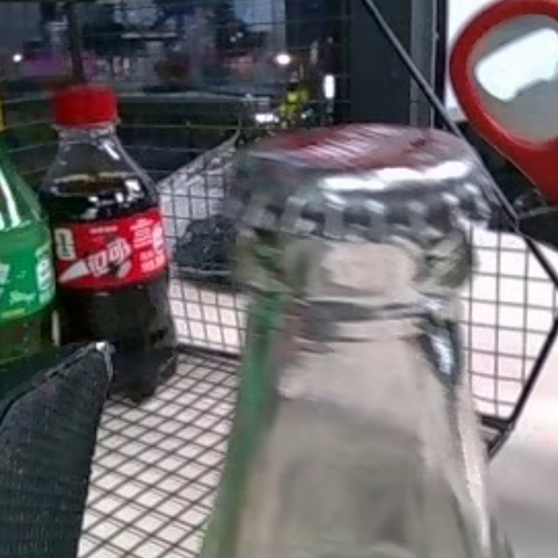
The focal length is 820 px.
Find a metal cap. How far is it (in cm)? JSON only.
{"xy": [347, 181], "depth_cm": 9.2}
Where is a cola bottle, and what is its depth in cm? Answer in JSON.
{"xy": [101, 202], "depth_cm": 41.2}
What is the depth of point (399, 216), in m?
0.09
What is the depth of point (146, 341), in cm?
45.0
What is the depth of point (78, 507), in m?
0.09
